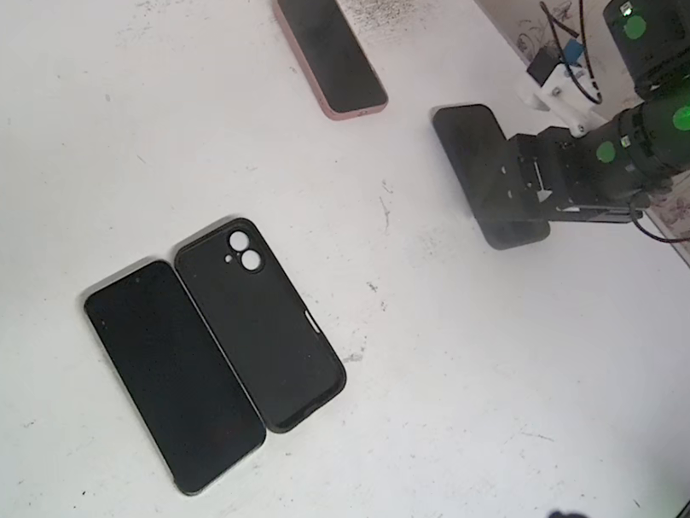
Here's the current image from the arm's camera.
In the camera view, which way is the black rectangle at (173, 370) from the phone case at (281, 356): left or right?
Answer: Left.
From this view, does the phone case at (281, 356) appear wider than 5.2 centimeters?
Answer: Yep.
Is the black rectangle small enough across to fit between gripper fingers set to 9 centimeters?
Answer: Yep.
